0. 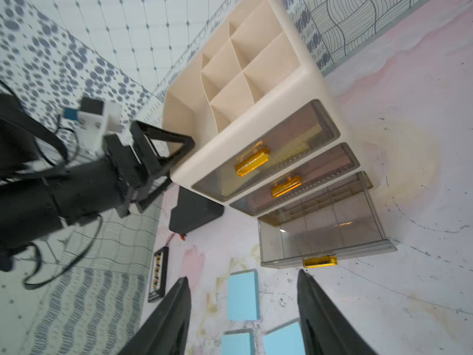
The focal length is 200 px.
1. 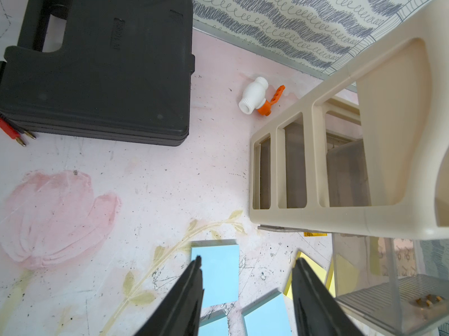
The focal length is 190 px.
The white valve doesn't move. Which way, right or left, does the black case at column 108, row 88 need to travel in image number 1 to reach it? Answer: right
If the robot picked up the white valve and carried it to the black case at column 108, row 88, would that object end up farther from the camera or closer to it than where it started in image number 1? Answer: closer
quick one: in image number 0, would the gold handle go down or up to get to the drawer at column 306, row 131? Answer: up
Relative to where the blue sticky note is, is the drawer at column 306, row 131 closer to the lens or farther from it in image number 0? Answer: closer
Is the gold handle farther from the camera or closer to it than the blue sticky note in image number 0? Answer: closer
